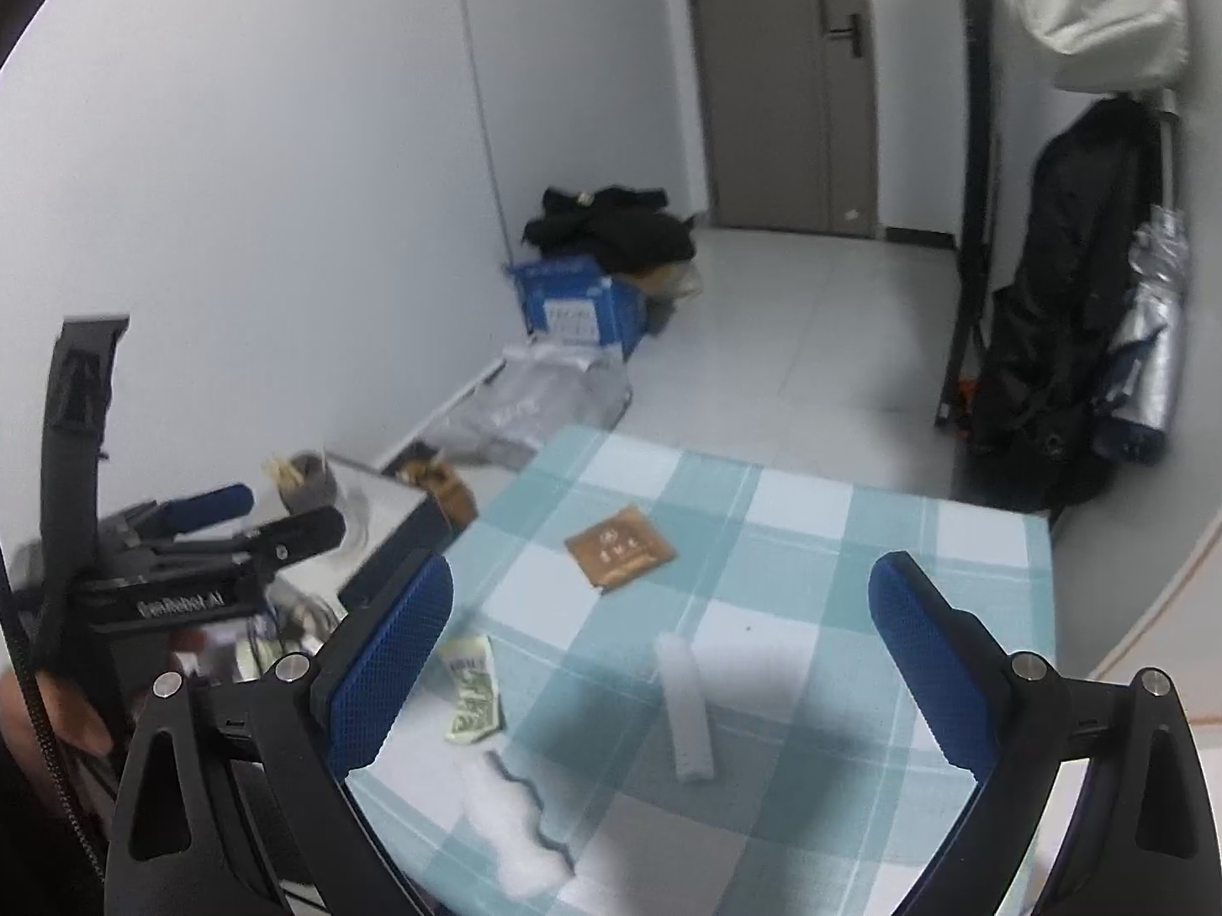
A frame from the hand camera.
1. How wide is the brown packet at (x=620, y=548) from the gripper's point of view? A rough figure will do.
approximately 6 centimetres
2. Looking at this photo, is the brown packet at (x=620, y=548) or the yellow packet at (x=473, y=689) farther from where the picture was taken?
the brown packet
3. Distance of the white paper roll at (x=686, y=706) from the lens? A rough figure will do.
approximately 26 centimetres
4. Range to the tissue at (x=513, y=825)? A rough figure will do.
approximately 19 centimetres
